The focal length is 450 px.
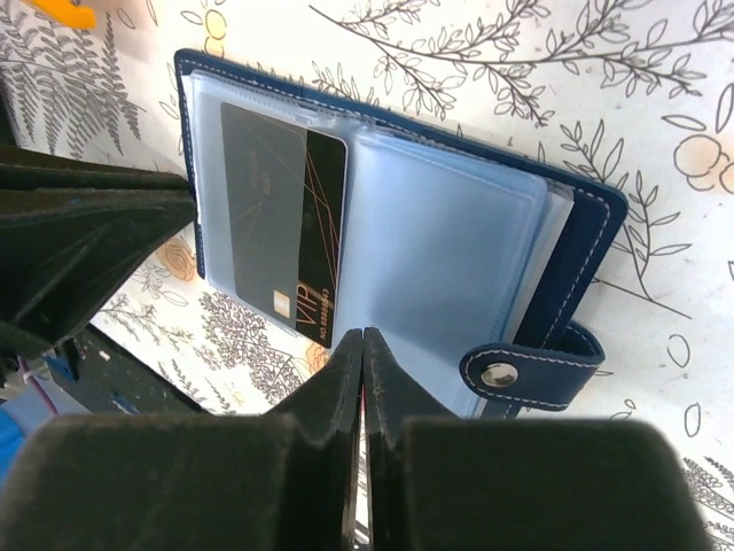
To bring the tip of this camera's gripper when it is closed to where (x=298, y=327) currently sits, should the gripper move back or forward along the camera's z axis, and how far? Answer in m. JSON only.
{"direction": "forward", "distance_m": 0.037}

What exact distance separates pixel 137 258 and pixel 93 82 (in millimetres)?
86

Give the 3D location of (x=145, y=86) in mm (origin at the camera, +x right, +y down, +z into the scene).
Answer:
(-92, -80, 185)

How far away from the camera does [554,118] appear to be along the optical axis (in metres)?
0.114

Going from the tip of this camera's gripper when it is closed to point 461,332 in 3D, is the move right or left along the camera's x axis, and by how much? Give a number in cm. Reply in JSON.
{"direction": "right", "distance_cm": 3.1}

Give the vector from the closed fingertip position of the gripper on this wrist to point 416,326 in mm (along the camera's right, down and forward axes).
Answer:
(18, -4, 2)

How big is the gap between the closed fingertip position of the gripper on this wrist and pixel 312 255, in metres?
0.037

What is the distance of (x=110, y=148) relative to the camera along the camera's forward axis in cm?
21.7

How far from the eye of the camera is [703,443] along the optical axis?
5.27 inches

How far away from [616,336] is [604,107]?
2.59 inches

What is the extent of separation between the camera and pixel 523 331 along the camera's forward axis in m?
0.137

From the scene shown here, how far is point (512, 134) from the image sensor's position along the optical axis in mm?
121

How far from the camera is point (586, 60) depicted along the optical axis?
105mm

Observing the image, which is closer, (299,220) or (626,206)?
(626,206)

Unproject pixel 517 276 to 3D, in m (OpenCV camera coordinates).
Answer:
(0.041, -0.001, 0.124)

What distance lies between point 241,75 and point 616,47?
11.5 cm

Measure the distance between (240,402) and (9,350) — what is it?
0.130m

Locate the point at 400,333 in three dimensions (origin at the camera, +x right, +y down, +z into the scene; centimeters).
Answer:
(1.2, 1.8, 15.7)

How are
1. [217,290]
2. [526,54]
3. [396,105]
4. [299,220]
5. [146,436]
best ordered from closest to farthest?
1. [146,436]
2. [526,54]
3. [396,105]
4. [299,220]
5. [217,290]

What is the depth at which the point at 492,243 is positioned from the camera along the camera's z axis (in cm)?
12.3

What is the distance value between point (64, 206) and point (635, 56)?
17.1 centimetres

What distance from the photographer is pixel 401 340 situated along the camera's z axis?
0.158m

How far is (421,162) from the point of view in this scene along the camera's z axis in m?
0.124

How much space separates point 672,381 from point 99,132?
10.08 inches

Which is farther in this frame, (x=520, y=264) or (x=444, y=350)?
(x=444, y=350)

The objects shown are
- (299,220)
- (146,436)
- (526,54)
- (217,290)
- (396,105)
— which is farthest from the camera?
(217,290)

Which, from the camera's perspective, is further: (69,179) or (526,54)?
(69,179)
